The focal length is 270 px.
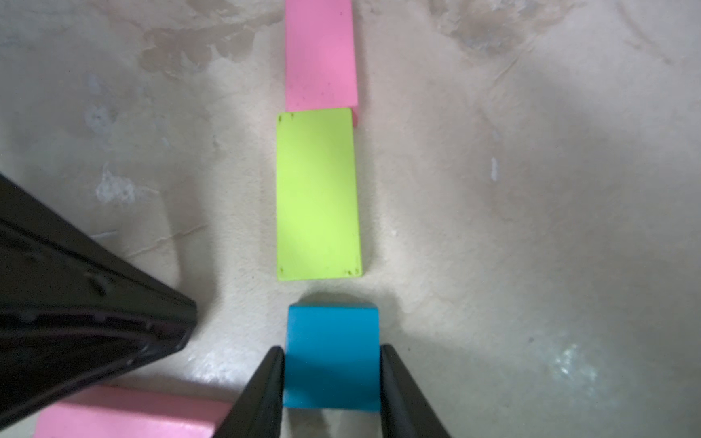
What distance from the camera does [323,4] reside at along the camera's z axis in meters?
0.114

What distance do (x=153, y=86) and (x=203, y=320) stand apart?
0.106 meters

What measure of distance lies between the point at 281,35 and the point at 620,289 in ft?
0.565

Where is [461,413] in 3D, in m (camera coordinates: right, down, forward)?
(0.038, 0.063, 0.100)

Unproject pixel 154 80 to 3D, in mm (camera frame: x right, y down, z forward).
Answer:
(-96, -63, 124)

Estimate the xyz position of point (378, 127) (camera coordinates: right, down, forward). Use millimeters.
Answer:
(12, -38, 120)

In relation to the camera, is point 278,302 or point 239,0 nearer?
point 278,302

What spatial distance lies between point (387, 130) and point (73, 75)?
15.9cm

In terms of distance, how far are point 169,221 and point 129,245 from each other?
0.019 meters

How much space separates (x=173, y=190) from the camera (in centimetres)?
11.4

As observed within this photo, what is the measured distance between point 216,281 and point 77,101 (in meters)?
0.112

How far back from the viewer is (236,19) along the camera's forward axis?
0.430ft

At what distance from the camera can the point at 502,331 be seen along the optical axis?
10.5cm

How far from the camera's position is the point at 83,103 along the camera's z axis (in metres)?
0.122

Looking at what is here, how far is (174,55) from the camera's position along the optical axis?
0.127m

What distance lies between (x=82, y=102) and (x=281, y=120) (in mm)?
107

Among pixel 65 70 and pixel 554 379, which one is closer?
pixel 554 379

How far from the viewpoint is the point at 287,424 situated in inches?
3.84

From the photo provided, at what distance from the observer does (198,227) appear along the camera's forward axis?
0.111 metres

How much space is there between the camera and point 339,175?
100mm

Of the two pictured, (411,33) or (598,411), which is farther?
(411,33)
